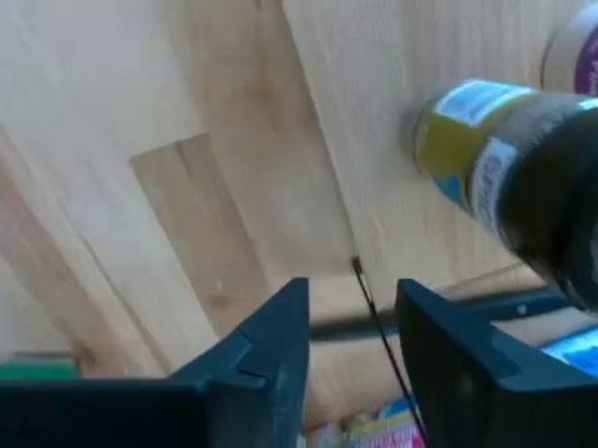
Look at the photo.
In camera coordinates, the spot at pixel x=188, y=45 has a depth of 8 in.
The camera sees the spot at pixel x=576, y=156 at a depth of 3 in.
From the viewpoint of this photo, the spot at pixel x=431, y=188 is 7 in away.
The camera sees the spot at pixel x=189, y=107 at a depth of 8 in.
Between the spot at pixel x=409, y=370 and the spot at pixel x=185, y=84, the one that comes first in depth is the spot at pixel x=409, y=370.
